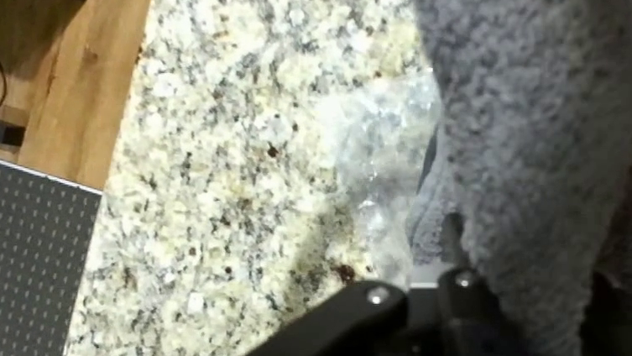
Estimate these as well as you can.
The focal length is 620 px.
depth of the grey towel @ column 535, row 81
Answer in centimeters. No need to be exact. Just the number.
11
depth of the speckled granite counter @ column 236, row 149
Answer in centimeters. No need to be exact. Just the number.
30
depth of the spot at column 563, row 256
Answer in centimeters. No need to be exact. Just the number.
11
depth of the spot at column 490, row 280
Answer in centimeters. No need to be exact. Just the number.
12
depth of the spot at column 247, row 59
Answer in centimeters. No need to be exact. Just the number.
30
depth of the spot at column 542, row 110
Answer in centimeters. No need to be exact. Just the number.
11
